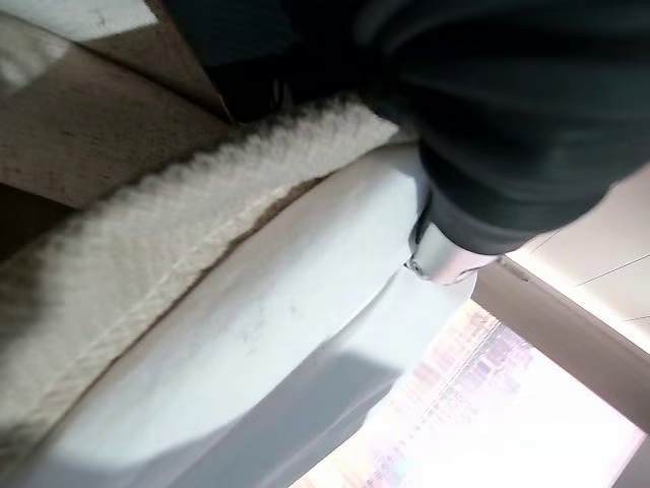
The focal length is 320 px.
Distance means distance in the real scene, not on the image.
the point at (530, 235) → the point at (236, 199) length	6.5 cm
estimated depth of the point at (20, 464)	6.5 cm
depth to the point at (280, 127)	6.6 cm
